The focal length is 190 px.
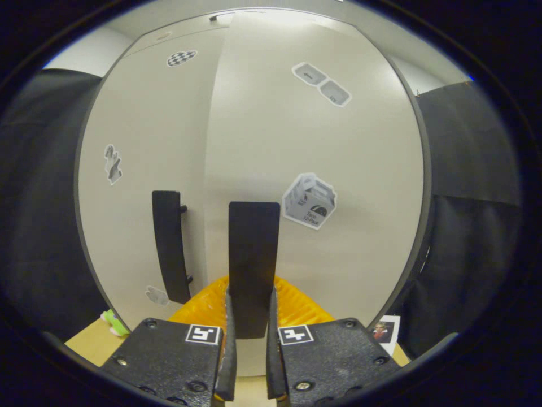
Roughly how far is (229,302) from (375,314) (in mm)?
248

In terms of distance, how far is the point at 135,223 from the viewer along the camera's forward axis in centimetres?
18.1

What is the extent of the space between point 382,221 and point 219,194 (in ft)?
0.520

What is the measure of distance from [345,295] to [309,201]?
13.6 cm

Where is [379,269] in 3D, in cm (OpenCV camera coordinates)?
(12.7, 8.3, 16.9)

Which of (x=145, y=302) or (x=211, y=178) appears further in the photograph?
(x=145, y=302)

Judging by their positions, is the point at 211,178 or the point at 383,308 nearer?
the point at 211,178

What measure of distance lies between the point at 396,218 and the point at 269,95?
0.597 ft

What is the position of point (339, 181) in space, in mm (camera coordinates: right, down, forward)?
(59, -22, 148)

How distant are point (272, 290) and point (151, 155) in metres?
0.199

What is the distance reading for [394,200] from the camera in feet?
0.504

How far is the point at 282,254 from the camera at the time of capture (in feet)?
0.517

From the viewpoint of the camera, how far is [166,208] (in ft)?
0.477

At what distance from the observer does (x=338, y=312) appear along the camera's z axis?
0.180m

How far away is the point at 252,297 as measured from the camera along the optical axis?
0.346ft

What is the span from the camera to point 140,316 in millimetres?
212

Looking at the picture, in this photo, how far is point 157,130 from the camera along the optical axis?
166mm

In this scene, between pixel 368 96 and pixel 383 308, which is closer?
pixel 368 96

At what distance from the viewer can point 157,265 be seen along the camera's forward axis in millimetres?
190

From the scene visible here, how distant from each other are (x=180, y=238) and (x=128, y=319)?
335 mm

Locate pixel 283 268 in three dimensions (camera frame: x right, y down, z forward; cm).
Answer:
(1.3, 6.8, 16.1)
